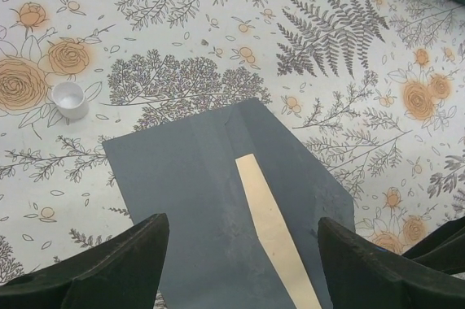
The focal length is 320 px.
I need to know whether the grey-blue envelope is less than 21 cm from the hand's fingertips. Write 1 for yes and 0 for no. 1
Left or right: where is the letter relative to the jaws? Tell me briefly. Looks like right.
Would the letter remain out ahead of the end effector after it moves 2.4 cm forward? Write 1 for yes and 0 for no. 1
